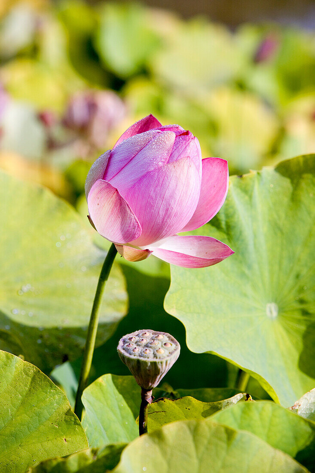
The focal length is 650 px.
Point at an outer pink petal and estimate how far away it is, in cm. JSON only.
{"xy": [164, 200], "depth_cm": 70.7}
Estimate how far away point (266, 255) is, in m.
0.962
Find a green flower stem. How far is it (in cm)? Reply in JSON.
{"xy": [93, 330], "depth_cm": 77.4}
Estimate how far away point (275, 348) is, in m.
0.912
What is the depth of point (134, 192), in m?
0.717
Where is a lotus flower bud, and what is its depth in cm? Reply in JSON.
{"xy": [157, 194], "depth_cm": 71.0}
